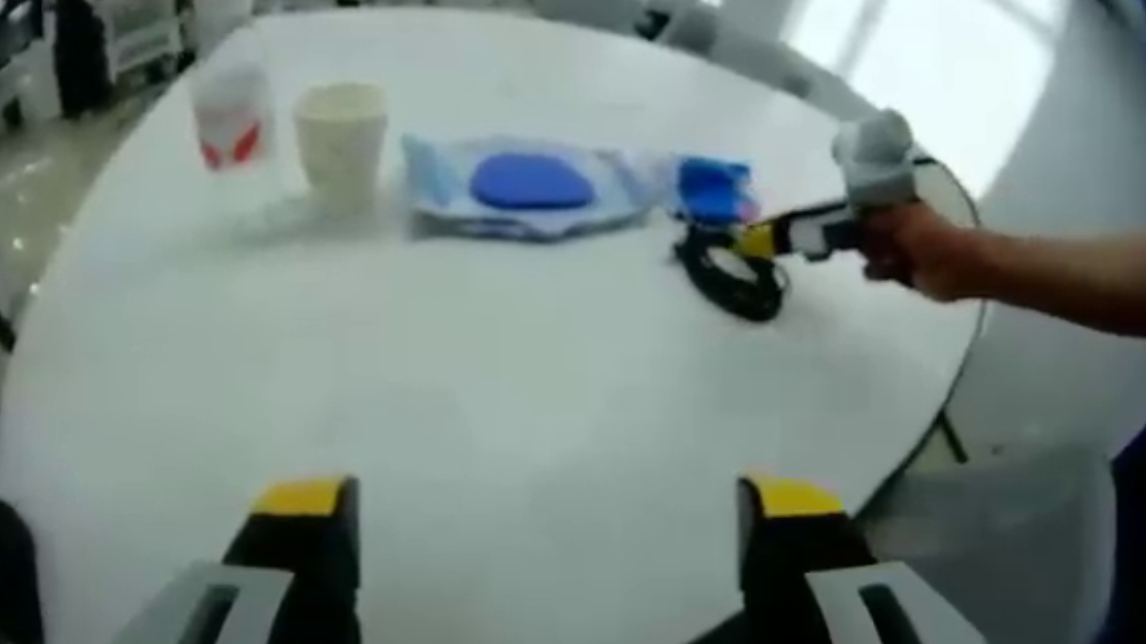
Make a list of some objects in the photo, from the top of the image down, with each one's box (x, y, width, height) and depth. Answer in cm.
- gray chair: [658, 4, 61, 53], 183.4 cm
- gray chair: [709, 24, 109, 77], 133.4 cm
- clear plastic cup: [192, 28, 93, 189], 17.0 cm
- gray chair: [806, 67, 71, 55], 190.2 cm
- beige paper cup: [294, 83, 93, 130], 22.5 cm
- blue wet wipes pack: [403, 136, 253, 105], 32.1 cm
- blue plastic object: [470, 152, 127, 59], 33.8 cm
- blue plastic object: [678, 156, 71, 69], 41.5 cm

